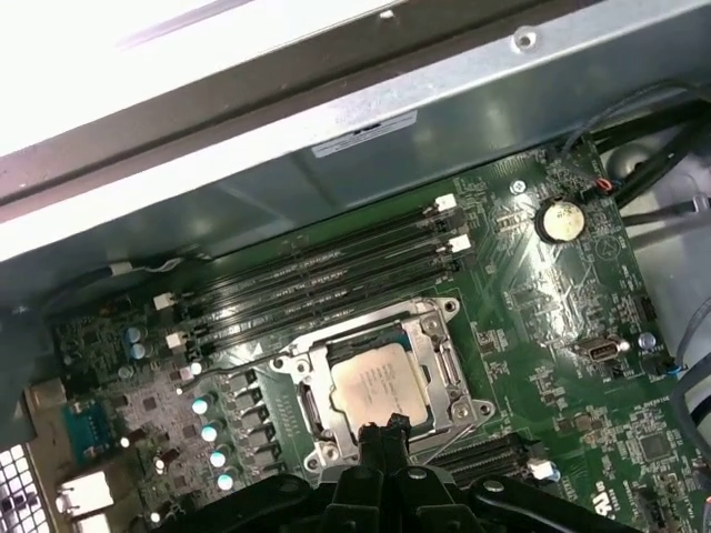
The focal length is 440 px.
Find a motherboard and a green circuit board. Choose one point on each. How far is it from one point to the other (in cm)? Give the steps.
Motherboard: at (474, 304), depth: about 22.8 cm
Green circuit board: at (534, 297), depth: about 22.6 cm
Offset in the image plane: about 3.1 cm
Depth offset = 22.8 - 22.6 = 0.2 cm
Distance = sqrt(offset in the image plane^2 + depth offset^2) = sqrt(3.1^2 + 0.2^2) = 3.1 cm
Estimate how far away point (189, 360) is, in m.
0.220
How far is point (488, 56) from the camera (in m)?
0.078
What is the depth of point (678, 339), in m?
0.235
